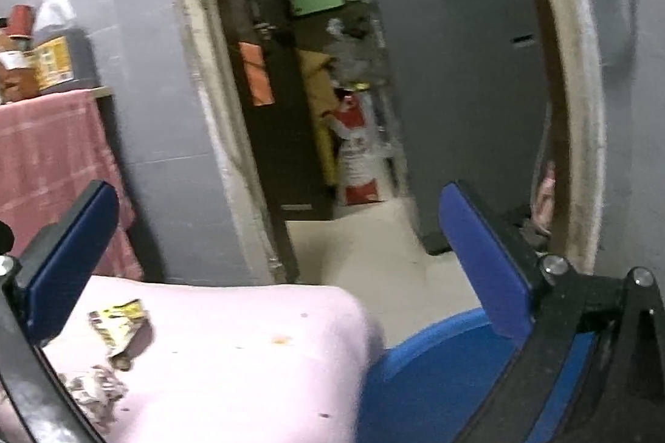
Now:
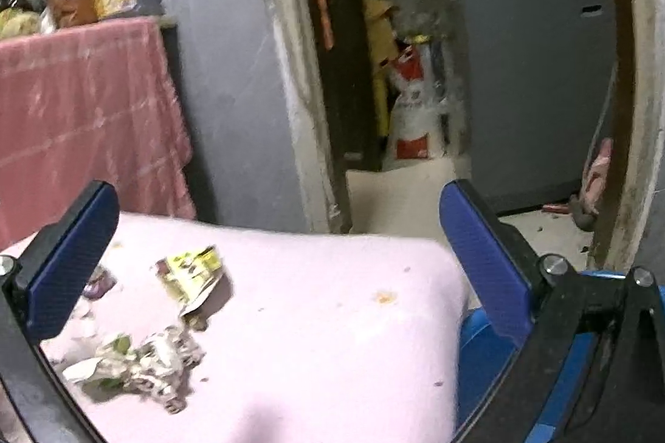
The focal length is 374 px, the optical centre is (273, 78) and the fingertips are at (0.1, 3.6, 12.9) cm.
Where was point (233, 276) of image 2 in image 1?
[155, 325]
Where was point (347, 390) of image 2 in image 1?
[241, 418]
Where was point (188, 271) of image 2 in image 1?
[115, 321]
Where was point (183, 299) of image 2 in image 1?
[110, 344]
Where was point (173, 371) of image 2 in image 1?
[95, 401]
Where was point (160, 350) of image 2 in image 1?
[87, 384]
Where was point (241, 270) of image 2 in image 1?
[162, 320]
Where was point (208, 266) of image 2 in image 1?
[129, 316]
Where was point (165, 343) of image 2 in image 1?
[91, 379]
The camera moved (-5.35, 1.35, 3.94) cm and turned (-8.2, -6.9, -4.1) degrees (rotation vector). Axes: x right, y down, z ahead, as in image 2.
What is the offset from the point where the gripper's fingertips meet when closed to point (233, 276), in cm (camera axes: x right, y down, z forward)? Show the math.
Same point in image 1: (155, 325)
Lens distortion: too large to triangulate
Depth ≈ 28.3 cm
Right of the camera ≈ -3.4 cm
Down from the camera ≈ 16.8 cm
Offset = (right, down, depth) - fingertips = (-3.4, 16.8, 28.3) - (0.1, 3.6, 12.9) = (-3.5, 13.2, 15.4) cm
Between the fingers? no
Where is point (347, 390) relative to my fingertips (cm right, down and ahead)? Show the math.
Same point in image 1: (241, 418)
Lens distortion: too large to triangulate
Depth ≈ 14.6 cm
Right of the camera ≈ 4.0 cm
Down from the camera ≈ 16.8 cm
Offset = (right, down, depth) - fingertips = (4.0, 16.8, 14.6) - (0.1, 3.6, 12.9) = (3.9, 13.2, 1.7) cm
Between the fingers? no
